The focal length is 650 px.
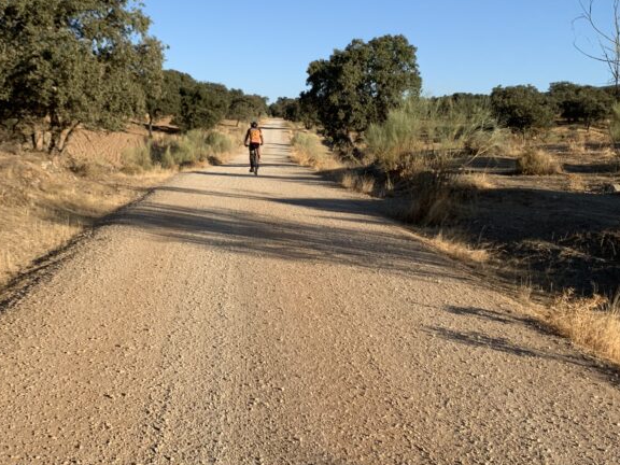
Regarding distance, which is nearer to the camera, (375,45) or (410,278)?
(410,278)

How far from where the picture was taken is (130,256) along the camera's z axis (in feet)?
26.3

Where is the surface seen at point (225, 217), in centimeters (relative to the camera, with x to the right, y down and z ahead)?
(-155, -28, 1172)

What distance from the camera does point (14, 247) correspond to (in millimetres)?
8802

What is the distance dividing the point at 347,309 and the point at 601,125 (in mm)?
44679

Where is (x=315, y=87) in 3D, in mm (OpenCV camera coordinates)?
(313, -8128, 35640)

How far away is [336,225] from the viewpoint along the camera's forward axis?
11.7m

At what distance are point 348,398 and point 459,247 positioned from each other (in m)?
6.70

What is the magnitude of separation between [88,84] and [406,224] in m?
11.0

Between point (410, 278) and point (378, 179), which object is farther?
point (378, 179)

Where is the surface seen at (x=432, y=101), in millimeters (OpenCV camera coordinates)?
(4122, -4456, 21792)

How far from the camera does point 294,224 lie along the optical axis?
1140cm

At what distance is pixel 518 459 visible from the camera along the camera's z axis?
353cm

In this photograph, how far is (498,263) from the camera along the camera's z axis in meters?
9.94

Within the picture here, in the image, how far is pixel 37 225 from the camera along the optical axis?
34.1 feet

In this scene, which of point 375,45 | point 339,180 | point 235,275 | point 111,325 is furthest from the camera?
point 375,45

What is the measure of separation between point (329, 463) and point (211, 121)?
54.6m

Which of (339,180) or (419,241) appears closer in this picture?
(419,241)

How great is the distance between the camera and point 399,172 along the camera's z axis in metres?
20.4

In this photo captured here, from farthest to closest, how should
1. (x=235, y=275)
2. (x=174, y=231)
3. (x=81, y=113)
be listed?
(x=81, y=113) > (x=174, y=231) > (x=235, y=275)

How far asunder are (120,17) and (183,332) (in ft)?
60.3

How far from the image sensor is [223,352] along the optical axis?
4918mm

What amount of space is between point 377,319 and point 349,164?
23695 millimetres
